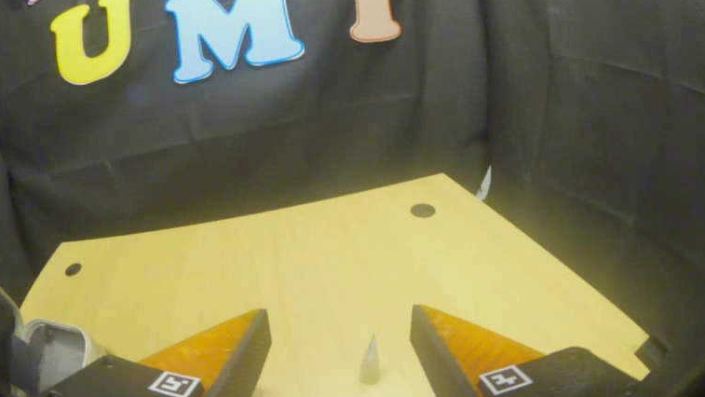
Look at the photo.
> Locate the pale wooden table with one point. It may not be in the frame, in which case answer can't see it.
(319, 270)
